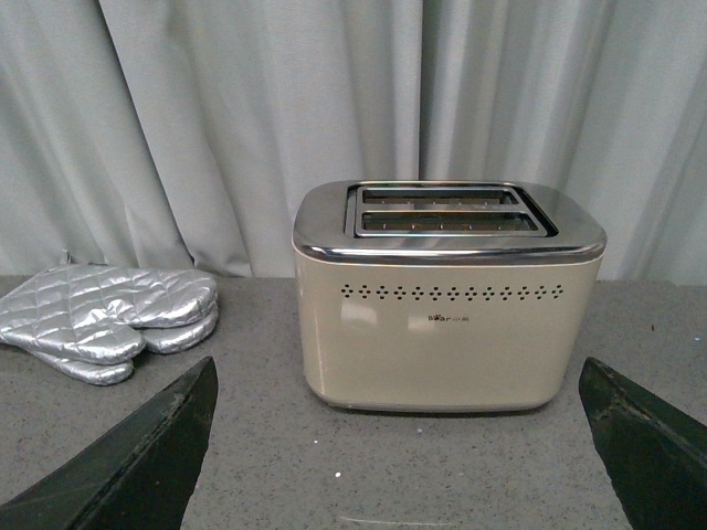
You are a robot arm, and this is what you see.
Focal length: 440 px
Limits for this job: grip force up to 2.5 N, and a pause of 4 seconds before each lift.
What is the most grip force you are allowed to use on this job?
You may use a grip force of up to 2.5 N.
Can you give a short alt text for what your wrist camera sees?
A cream toaster with a shiny metal top sits on a speckled grey surface beside a silver quilted oven mitt, with pale curtains behind.
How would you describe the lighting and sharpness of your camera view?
Soft, even lighting; mostly sharp
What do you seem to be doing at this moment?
You seem to be facing a toaster with your gripper open and empty, perhaps about to approach it.
how far away is the toaster located at (447,299) from the camera in this shot
33.4 centimetres
What's the minimum gripper opening that fits around the toaster located at (447,299)?
23.1 centimetres
